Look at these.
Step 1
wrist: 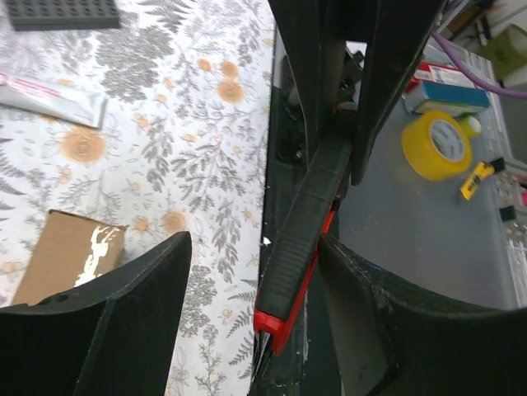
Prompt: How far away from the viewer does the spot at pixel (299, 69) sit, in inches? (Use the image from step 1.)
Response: 6 in.

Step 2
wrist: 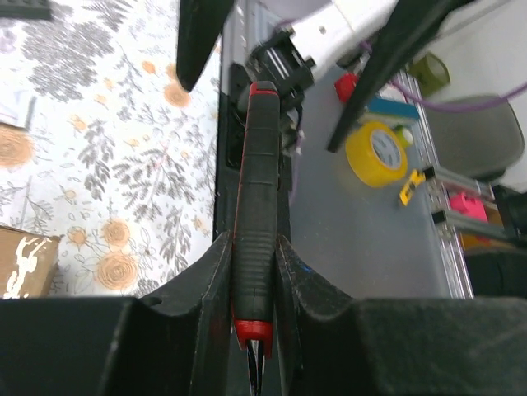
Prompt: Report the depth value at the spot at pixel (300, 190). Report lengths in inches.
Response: 21 in.

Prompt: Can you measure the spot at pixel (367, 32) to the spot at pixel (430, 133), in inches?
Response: 22 in.

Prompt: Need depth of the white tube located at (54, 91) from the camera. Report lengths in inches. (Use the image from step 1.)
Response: 15 in.

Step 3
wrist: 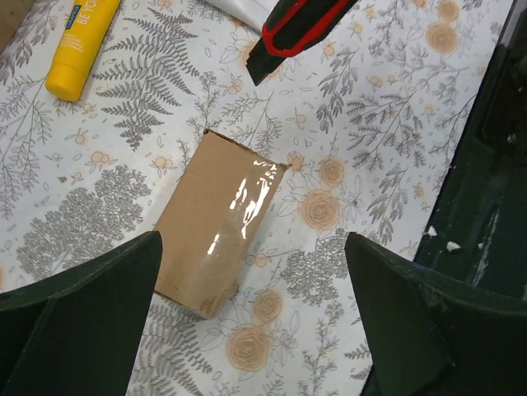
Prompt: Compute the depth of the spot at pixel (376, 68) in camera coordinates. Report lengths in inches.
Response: 14 in.

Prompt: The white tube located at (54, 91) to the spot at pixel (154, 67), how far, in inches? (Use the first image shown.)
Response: 5 in.

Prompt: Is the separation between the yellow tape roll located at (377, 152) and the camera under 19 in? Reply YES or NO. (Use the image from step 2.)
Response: NO.

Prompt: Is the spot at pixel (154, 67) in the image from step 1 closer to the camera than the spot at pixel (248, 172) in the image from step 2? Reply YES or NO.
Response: NO.

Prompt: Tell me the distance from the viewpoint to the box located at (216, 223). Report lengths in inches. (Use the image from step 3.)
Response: 8 in.

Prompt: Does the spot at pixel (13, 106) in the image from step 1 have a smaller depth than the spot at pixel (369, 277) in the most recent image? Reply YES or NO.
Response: NO.

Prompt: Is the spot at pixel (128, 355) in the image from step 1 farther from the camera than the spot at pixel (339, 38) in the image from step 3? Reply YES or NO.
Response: NO.

